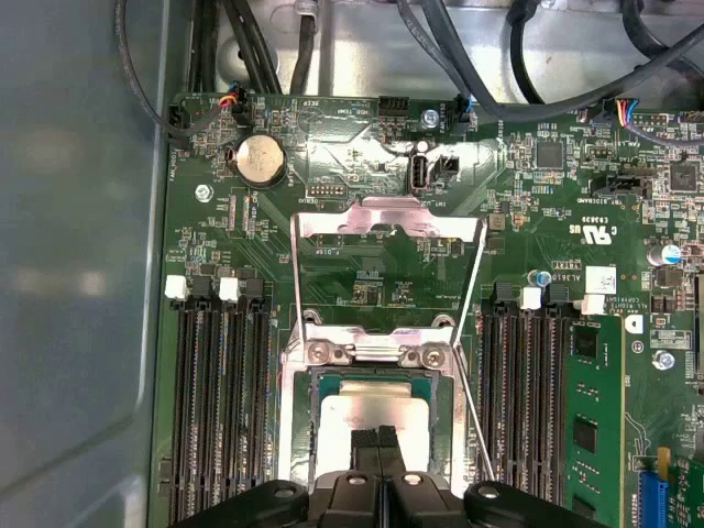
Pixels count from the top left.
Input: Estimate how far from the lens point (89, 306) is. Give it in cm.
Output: Around 13.7 centimeters.
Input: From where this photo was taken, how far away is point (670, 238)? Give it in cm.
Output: Around 18.4 centimeters.
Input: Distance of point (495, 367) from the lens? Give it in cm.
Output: Around 17.7 centimeters.
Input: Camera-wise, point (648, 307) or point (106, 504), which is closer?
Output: Point (106, 504).
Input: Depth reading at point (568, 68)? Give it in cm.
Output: Around 20.1 centimeters.
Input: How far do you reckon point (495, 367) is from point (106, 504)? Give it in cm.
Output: Around 15.3 centimeters.
